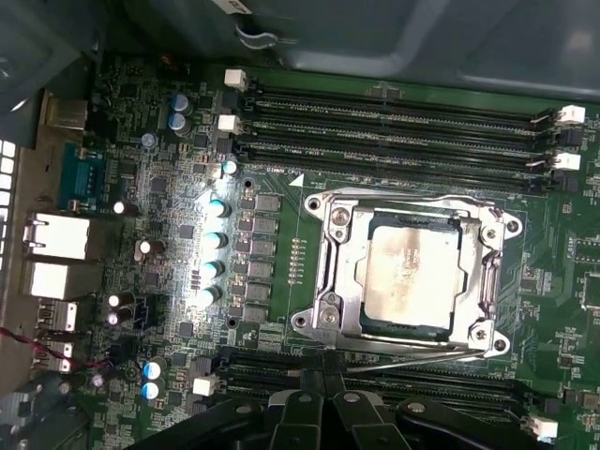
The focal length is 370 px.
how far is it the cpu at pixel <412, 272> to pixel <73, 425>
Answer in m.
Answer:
0.173 metres
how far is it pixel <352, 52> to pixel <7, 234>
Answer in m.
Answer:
0.162 metres
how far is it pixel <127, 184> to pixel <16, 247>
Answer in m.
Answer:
0.053 metres
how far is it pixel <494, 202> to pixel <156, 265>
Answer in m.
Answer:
0.165 metres
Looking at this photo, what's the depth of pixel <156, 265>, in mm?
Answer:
179 millimetres
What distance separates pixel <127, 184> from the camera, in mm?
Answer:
180 millimetres
